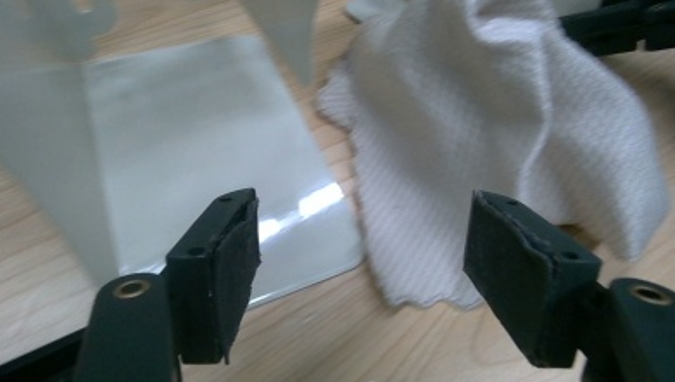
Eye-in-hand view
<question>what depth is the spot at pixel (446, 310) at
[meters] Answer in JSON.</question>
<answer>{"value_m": 0.137}</answer>
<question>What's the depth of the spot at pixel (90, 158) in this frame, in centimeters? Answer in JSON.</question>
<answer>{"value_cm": 14.6}</answer>
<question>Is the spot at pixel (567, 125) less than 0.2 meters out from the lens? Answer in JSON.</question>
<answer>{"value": true}</answer>
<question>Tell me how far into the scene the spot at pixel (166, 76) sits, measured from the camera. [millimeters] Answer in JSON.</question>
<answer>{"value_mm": 175}</answer>
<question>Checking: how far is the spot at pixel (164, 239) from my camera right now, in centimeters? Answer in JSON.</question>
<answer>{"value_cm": 13.3}</answer>
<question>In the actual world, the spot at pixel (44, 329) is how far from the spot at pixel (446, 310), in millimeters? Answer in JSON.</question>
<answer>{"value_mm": 133}</answer>
